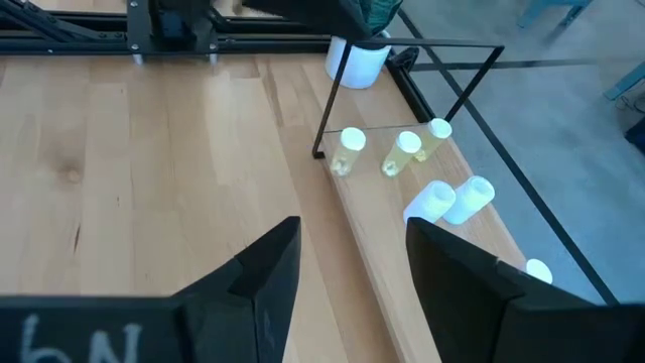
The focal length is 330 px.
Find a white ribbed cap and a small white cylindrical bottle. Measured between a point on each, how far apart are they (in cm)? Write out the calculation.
White ribbed cap: pixel (408, 141), depth ~ 36.7 cm
Small white cylindrical bottle: pixel (476, 192), depth ~ 34.7 cm
Offset in the image plane ~ 8.7 cm
Depth offset = 36.7 - 34.7 = 2.0 cm
Total distance = sqrt(offset in the image plane**2 + depth offset**2) = sqrt(8.7**2 + 2.0**2) = 8.9 cm
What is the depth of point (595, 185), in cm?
186.9
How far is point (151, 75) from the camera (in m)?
0.477
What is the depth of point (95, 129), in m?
0.407
